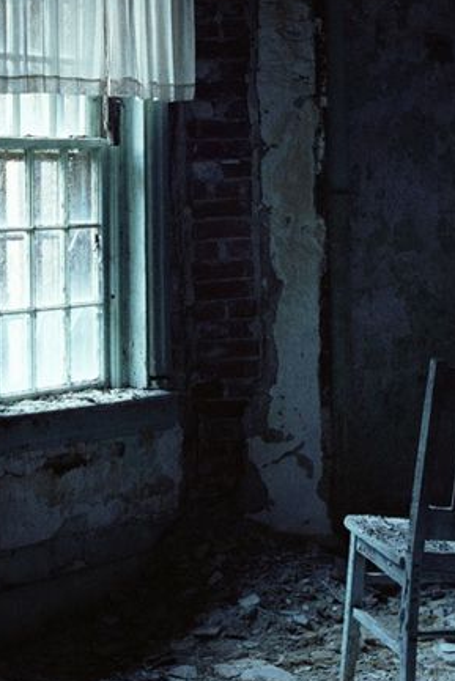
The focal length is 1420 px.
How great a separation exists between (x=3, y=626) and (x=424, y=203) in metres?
2.28

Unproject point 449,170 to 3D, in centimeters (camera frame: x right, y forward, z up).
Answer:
(88, 561, 68)

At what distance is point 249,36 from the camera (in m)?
5.25

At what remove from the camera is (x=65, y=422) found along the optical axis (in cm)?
488

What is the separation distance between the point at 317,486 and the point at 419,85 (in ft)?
5.30

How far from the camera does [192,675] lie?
4.50 m

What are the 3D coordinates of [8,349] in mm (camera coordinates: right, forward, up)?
(-742, 4860, -31)

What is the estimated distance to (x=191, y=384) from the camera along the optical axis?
5326 mm

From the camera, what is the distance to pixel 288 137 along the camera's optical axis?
5316mm

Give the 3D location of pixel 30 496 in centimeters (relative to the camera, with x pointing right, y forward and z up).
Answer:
(-66, 485, -53)

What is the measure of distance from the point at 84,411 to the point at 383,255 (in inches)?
54.5

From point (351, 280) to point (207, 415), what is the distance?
30.3 inches

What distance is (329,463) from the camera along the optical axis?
5476 mm

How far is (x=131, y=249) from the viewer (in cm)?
518

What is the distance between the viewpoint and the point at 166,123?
203 inches

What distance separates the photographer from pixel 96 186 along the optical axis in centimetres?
511

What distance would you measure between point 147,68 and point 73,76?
312 millimetres

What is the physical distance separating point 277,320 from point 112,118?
99 cm
